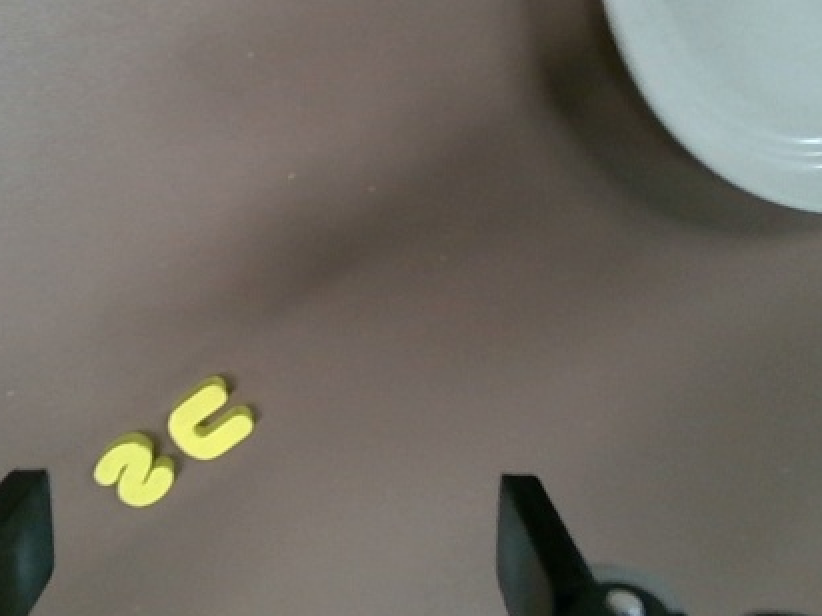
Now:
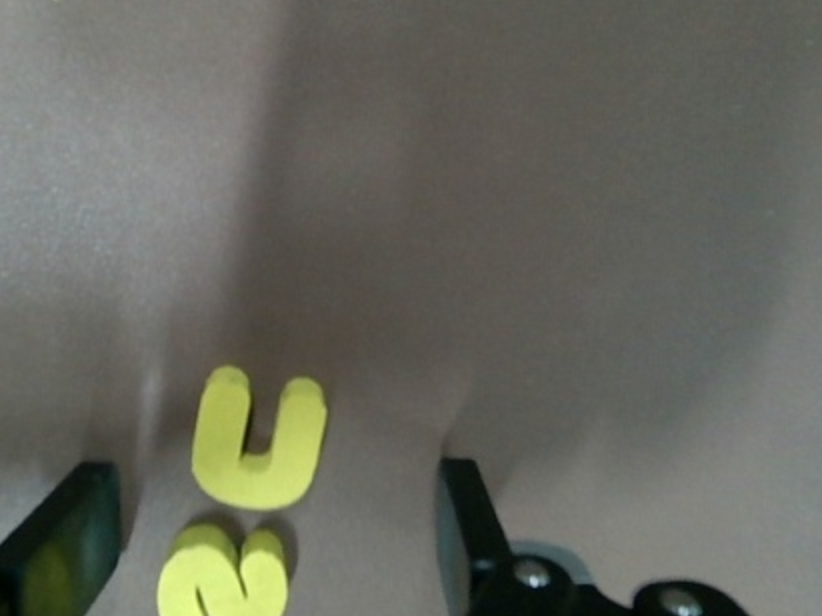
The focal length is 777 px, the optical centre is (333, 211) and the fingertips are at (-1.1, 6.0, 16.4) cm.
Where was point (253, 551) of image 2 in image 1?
[160, 465]
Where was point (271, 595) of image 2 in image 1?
[160, 484]
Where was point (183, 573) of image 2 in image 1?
[122, 455]
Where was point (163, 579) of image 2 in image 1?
[113, 450]
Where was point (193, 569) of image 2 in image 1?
[129, 455]
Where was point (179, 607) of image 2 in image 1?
[111, 470]
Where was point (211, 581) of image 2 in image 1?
[135, 465]
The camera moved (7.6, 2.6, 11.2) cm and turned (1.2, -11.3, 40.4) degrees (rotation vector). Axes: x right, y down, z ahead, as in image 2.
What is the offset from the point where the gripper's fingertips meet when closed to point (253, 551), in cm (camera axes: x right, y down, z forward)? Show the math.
In image 1: (160, 465)
Lens distortion: small
Without the rotation = (160, 465) rotated by (-1.2, 11.3, -40.4) degrees = (514, 482)
Parallax in x = 514 - 253 = 261 px
Pixels from centre = 514 - 333 = 181 px
Depth = (focal length × move right - pixels from centre × move ahead) / parallax = (777 × 7.6 - 181 × 11.2) / 261 = (5905.2 - 2027.2) / 261 = 3878 / 261 = 14.9 cm
Right of the camera = (x - centre x) × depth / focal length = (253 - 333) × 14.9 / 777 = -1.5 cm
Down from the camera = (y - centre y) × depth / focal length = (551 - 211) × 14.9 / 777 = 6.5 cm
From the fingertips = (right, down, depth) - fingertips = (-1.5, 6.5, 14.9) - (-1.1, 6.0, 16.4) = (-0.4, 0.5, -1.5) cm
If I closed now, would that point be between the fingertips? yes
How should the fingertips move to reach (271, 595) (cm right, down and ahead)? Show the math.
In image 1: (160, 484)
Lens distortion: small
Without the rotation = (160, 484) rotated by (-1.2, 11.3, -40.4) degrees = (527, 497)
Parallax in x = 527 - 271 = 256 px
Pixels from centre = 527 - 333 = 194 px
Depth = (focal length × move right - pixels from centre × move ahead) / parallax = (777 × 7.6 - 194 × 11.2) / 256 = (5905.2 - 2172.8) / 256 = 3732.4 / 256 = 14.6 cm
Right of the camera = (x - centre x) × depth / focal length = (271 - 333) × 14.6 / 777 = -1.2 cm
Down from the camera = (y - centre y) × depth / focal length = (595 - 211) × 14.6 / 777 = 7.2 cm
From the fingertips = (right, down, depth) - fingertips = (-1.2, 7.2, 14.6) - (-1.1, 6.0, 16.4) = (-0.1, 1.2, -1.8) cm
If I closed now, would that point be between the fingertips? maybe
